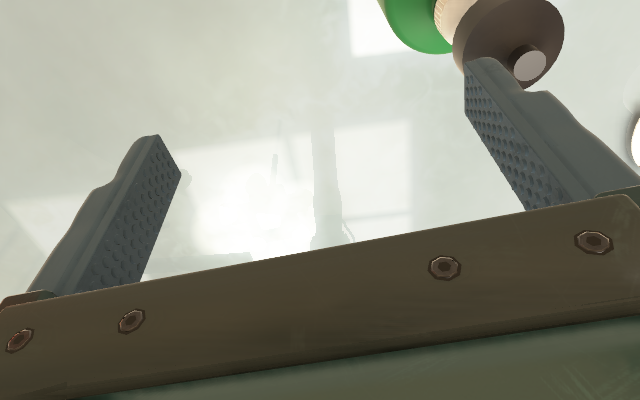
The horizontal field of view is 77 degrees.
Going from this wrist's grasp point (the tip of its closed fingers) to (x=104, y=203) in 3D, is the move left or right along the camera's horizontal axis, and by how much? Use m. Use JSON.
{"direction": "left", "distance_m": 0.060}

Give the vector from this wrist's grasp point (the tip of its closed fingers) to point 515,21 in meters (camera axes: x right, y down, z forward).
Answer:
(0.092, -0.053, 0.034)

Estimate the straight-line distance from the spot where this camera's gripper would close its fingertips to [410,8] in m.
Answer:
0.18

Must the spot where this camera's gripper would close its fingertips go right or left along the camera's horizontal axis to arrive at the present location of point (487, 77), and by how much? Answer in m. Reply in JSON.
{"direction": "right", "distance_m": 0.055}

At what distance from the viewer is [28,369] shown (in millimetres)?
64

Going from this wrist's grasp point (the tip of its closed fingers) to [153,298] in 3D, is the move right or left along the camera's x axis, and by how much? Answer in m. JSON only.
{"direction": "left", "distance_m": 0.025}

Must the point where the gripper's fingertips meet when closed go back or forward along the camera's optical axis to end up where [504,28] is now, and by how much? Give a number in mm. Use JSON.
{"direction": "forward", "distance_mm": 36}

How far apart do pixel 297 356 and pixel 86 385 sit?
0.03m

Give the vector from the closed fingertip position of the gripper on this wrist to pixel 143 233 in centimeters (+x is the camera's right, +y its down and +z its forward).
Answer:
(-5.2, 3.9, -2.2)

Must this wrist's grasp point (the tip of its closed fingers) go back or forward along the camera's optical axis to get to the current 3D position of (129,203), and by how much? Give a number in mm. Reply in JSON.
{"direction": "back", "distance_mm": 27}

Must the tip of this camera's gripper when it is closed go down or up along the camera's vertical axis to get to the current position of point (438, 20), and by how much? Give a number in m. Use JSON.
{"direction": "up", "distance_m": 0.082}

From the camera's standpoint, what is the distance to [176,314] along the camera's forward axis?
0.213 ft

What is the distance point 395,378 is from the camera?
49 millimetres

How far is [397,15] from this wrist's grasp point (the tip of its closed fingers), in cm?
18.2

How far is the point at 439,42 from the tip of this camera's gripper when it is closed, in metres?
0.19

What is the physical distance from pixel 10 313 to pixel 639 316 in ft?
0.33

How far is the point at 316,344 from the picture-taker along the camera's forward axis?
0.06 m

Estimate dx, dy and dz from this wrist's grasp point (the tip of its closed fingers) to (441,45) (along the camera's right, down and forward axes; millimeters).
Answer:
(93, -86, 150)

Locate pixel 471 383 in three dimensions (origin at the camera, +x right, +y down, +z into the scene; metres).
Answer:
(0.017, 0.021, 0.046)
